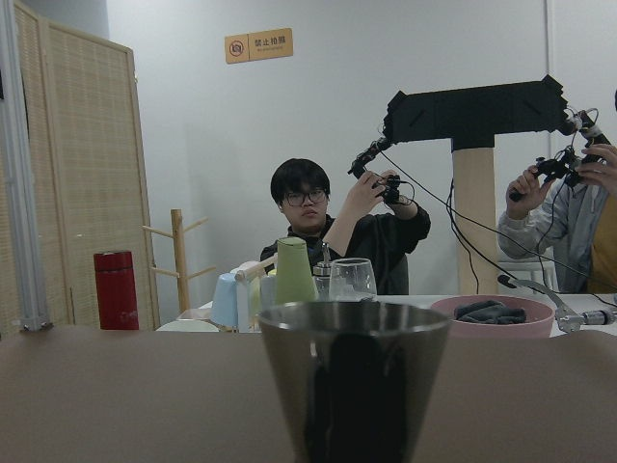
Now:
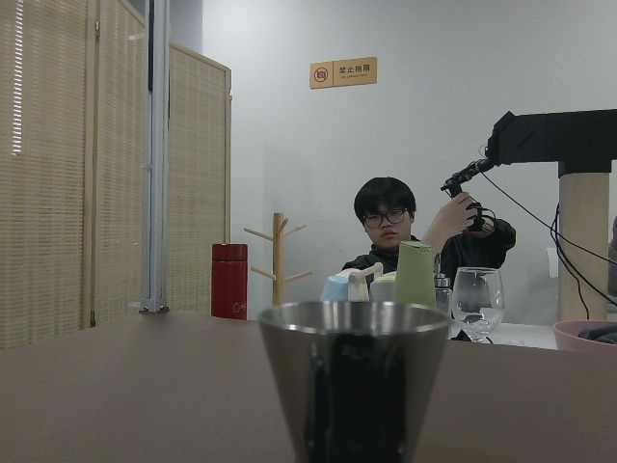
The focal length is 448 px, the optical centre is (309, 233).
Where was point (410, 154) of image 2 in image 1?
[331, 128]
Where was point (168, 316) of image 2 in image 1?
[53, 333]
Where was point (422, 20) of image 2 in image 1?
out of view
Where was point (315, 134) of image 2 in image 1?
[236, 111]
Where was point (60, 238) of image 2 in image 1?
out of view
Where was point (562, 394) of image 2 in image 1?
hidden
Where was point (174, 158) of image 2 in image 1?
[77, 151]
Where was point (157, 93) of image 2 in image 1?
[11, 101]
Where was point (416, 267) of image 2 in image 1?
[292, 264]
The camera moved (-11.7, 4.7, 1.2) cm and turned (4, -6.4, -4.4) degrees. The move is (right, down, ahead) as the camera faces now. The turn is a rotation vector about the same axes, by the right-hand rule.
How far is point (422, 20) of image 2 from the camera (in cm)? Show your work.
In image 1: out of view, so can't triangulate
Estimated depth ≈ 245.3 cm
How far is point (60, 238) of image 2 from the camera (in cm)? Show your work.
In image 1: out of view, so can't triangulate
Estimated depth ≈ 113.5 cm
